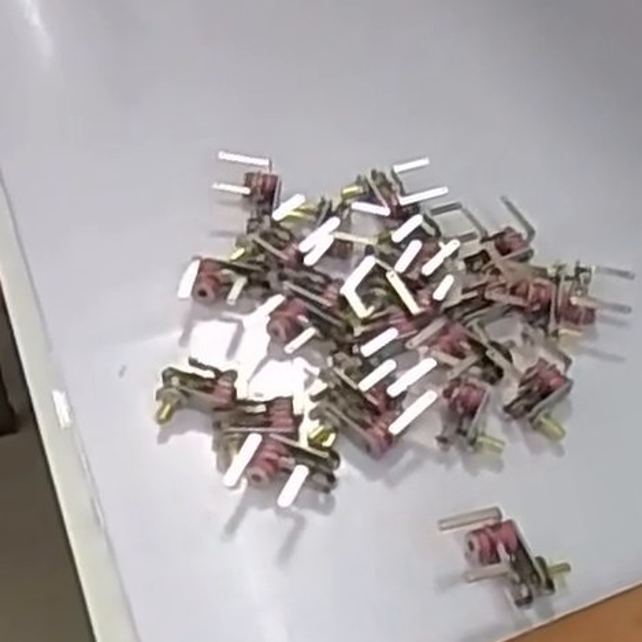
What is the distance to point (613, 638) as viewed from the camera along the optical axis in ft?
1.23

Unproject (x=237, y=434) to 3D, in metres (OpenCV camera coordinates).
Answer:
(-0.035, 0.047, 0.427)

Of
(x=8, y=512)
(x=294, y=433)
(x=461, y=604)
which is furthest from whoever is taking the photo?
(x=8, y=512)

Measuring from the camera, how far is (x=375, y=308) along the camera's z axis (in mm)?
480

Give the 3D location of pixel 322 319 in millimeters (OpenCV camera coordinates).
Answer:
(1, 0, 471)

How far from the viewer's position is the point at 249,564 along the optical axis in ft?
1.31

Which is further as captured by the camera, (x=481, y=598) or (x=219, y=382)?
(x=219, y=382)

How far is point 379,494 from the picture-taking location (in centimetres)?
42.1

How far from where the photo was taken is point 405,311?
0.48m

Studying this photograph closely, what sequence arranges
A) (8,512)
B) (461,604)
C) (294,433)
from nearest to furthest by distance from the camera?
(461,604)
(294,433)
(8,512)

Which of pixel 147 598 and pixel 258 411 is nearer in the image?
pixel 147 598

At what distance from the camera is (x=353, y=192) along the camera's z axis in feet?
1.77

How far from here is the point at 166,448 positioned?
1.425 feet

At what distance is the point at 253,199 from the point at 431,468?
0.18 m

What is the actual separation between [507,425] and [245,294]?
0.442ft

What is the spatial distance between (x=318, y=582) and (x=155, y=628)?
63 mm

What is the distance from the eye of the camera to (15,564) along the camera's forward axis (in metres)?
1.35

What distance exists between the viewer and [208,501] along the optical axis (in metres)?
0.42

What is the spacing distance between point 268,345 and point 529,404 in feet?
0.39

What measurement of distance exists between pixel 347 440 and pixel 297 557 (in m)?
0.06

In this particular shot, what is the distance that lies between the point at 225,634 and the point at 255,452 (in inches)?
2.91

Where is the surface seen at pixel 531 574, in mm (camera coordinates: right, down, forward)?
(81, 98, 391)
